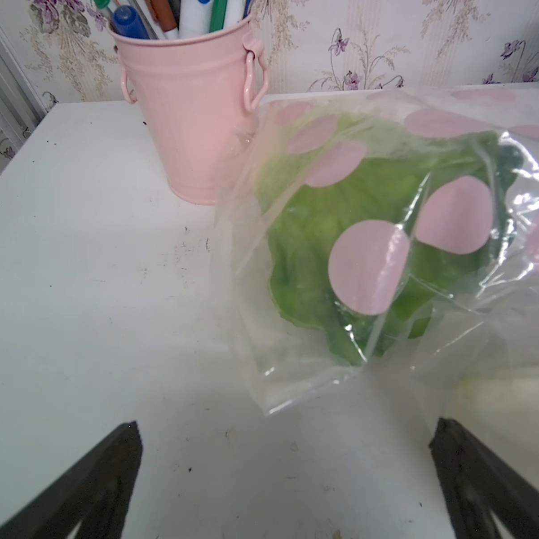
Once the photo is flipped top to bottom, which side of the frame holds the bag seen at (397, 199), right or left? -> right
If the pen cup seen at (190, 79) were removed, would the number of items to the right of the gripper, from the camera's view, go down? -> no
